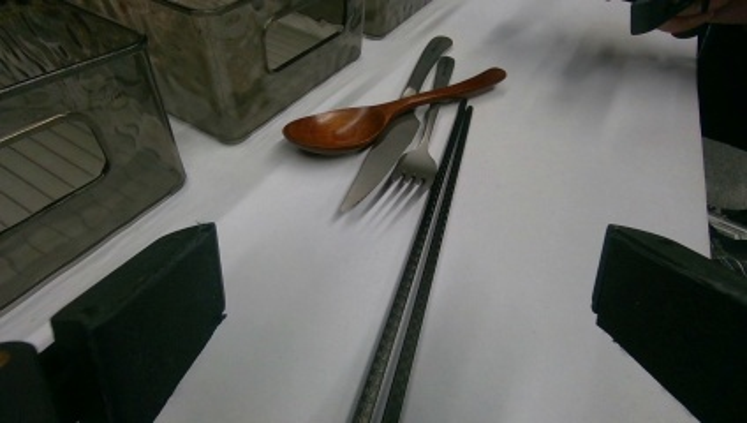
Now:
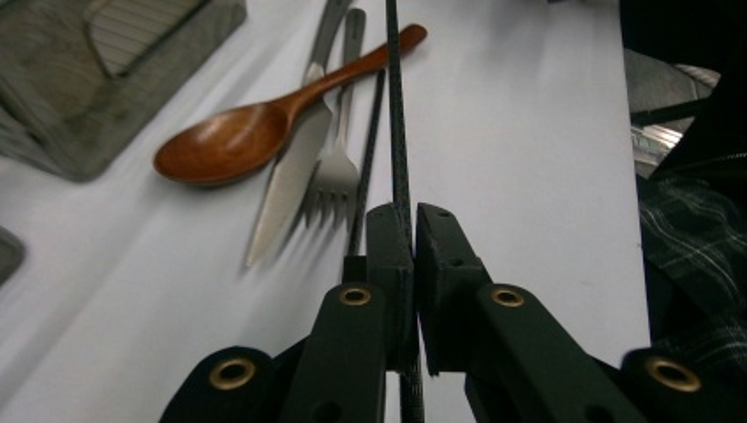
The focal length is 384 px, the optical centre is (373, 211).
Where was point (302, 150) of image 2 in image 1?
[393, 143]
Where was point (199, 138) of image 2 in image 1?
[317, 123]
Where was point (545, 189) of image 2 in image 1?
[608, 201]
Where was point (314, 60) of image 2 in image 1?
[409, 86]
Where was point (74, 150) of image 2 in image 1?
[233, 116]
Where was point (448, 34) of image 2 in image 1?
[524, 80]
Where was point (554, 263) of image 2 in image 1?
hidden
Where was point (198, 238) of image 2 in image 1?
[304, 191]
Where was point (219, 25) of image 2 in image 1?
[340, 55]
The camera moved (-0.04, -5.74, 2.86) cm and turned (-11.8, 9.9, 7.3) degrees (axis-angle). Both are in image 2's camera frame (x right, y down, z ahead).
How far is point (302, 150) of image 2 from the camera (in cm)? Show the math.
Same point in image 1: (393, 143)
Lens distortion: small
With the camera's turn undone = (393, 143) rotated by (11.8, -9.9, -7.3) degrees = (311, 58)
Disparity in y = 58 - 150 = -92 px
Pixels from centre = 58 - 211 = -153 px
Depth = (focal length * move down - pixels from centre * move ahead) / disparity = (384 * (-5.74) - (-153) * 2.86) / (-92) = (-2204.16 - (-437.58)) / (-92) = -1766.58 / (-92) = 19.2 cm
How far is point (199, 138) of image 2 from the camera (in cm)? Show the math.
Same point in image 1: (317, 123)
Lens distortion: small
With the camera's turn undone = (317, 123) rotated by (11.8, -9.9, -7.3) degrees = (222, 42)
Disparity in y = 42 - 138 = -96 px
Pixels from centre = 42 - 211 = -169 px
Depth = (focal length * move down - pixels from centre * move ahead) / disparity = (384 * (-5.74) - (-169) * 2.86) / (-96) = (-2204.16 - (-483.34)) / (-96) = -1720.82 / (-96) = 17.9 cm
